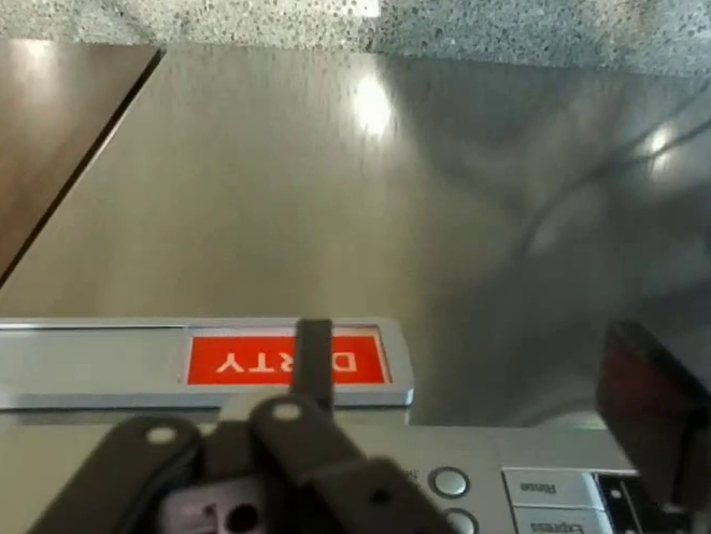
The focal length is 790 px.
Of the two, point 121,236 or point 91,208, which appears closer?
point 121,236

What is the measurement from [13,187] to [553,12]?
65.0 centimetres

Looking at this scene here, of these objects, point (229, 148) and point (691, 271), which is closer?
point (691, 271)

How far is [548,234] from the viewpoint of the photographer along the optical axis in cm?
46.0

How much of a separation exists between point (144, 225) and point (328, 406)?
31.8 centimetres

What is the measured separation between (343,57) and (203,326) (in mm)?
576

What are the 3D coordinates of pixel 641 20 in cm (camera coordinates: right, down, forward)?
(31.9, -27.6, 91.0)

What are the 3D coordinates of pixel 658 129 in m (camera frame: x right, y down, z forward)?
(0.255, -0.115, 0.682)

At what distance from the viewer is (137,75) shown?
27.60 inches

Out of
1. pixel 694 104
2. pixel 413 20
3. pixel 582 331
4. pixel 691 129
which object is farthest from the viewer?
pixel 413 20

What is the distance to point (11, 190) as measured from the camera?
472mm

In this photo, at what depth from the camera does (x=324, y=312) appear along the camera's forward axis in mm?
355

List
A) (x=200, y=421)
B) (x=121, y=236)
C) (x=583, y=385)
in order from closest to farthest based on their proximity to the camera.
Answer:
(x=200, y=421) < (x=583, y=385) < (x=121, y=236)

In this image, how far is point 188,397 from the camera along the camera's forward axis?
0.281 meters

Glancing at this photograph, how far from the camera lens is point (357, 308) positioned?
0.363 m

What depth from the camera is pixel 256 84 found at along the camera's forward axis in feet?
2.313

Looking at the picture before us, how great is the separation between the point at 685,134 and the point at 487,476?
51.6 centimetres

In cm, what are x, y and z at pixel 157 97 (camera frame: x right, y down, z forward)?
(-16.2, -13.8, 64.2)

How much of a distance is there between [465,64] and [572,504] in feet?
2.265

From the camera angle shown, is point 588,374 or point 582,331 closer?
point 588,374

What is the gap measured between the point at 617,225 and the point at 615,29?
51.6 cm

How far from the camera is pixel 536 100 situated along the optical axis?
0.742 metres

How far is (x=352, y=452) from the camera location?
111mm
